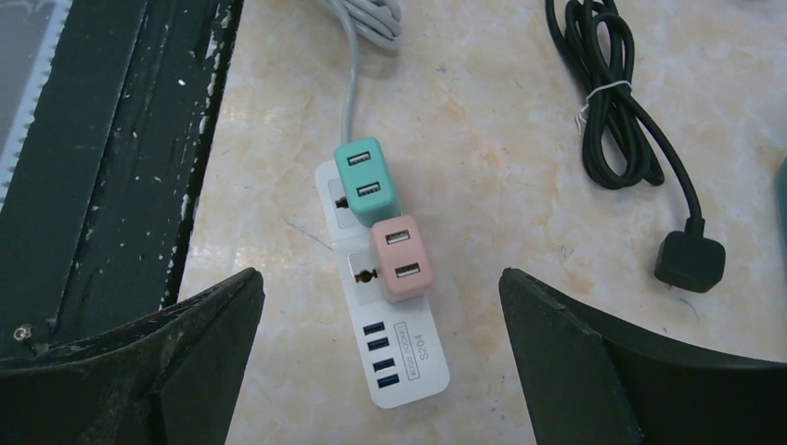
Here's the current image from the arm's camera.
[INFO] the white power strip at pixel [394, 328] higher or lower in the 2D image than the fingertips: lower
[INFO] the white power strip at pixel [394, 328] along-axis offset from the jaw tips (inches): 1.1
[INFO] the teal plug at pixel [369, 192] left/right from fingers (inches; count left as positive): 0.3
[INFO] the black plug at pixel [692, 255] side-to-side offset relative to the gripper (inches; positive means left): -8.0
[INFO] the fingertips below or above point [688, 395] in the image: above
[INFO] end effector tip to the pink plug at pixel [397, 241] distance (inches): 2.4
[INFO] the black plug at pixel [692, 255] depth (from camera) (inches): 10.3
